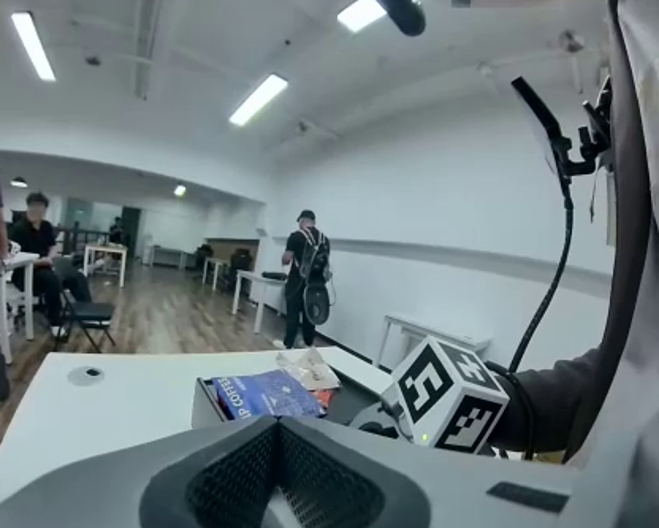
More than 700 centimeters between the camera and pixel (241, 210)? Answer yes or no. No.
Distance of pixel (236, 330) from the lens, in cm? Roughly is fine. About 280 centimeters.
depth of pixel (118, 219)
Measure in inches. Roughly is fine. About 161 inches.
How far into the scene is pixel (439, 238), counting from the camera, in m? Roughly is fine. About 2.42 meters.
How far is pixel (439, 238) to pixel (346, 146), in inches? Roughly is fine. About 77 inches.
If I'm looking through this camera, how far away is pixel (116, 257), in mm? About 4200 millimeters.
